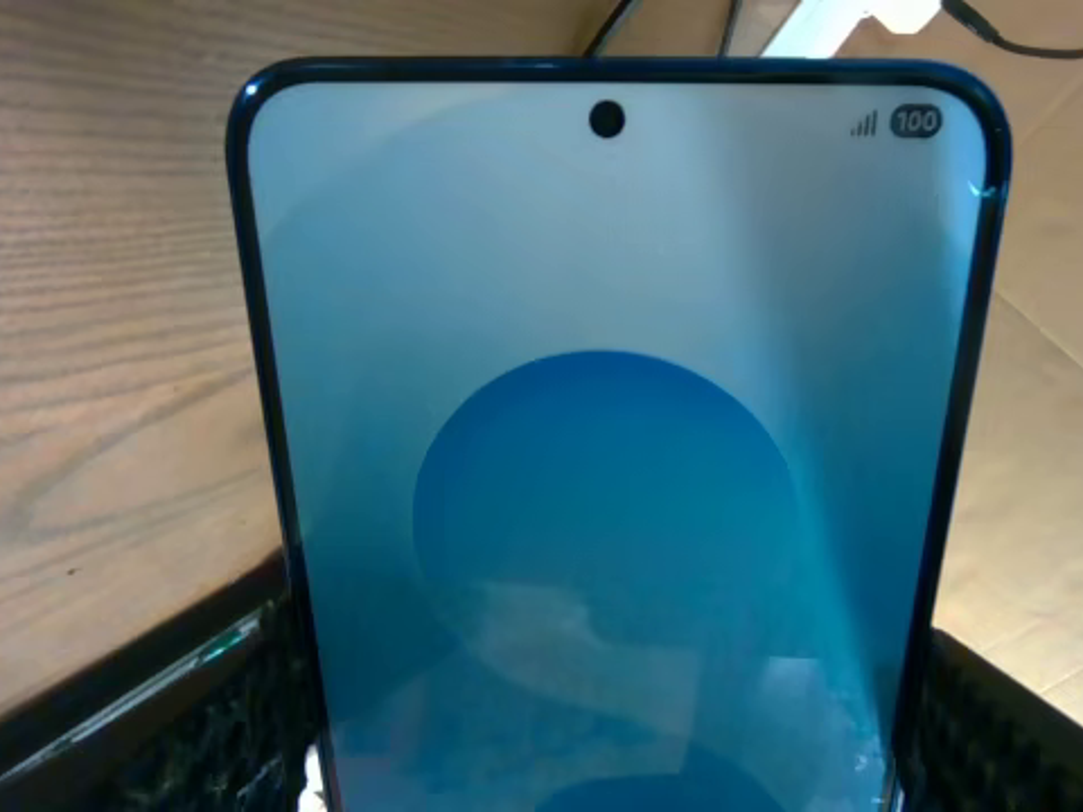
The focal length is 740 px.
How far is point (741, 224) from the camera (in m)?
0.07
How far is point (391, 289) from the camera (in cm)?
7.0
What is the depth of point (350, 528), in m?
0.08
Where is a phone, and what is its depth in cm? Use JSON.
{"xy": [619, 271], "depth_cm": 7.0}
